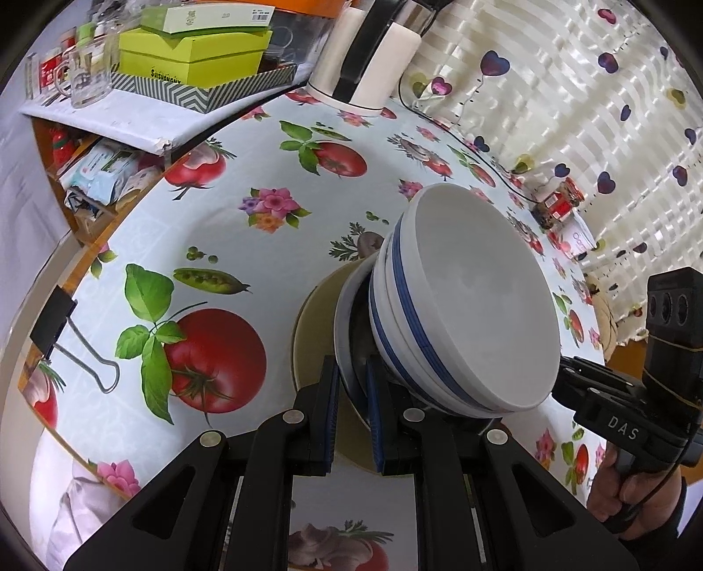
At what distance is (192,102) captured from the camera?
234mm

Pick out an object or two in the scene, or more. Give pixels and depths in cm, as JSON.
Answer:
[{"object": "tablecloth", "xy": [263, 175], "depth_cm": 23.2}, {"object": "white plate", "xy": [346, 316], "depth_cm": 12.6}, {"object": "tan plate", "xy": [310, 338], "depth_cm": 14.6}]

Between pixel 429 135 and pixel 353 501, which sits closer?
pixel 353 501

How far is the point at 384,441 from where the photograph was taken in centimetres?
7.0

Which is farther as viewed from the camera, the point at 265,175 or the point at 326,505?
the point at 265,175

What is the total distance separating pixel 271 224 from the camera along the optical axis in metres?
0.209

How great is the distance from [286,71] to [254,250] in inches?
14.54

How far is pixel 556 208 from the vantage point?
445mm

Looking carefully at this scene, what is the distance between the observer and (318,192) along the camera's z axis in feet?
0.809

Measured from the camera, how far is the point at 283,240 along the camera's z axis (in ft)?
0.679

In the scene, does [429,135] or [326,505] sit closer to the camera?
[326,505]

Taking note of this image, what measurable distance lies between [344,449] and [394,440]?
0.069m

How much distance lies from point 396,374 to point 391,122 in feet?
1.516

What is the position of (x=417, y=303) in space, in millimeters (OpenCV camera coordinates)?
(21, 3, 83)

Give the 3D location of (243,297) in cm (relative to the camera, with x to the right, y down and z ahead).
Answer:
(-7.2, 0.1, 17.5)

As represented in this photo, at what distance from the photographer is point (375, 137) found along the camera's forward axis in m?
0.349

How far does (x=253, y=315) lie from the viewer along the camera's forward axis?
6.77 inches

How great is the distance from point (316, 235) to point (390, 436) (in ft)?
0.590
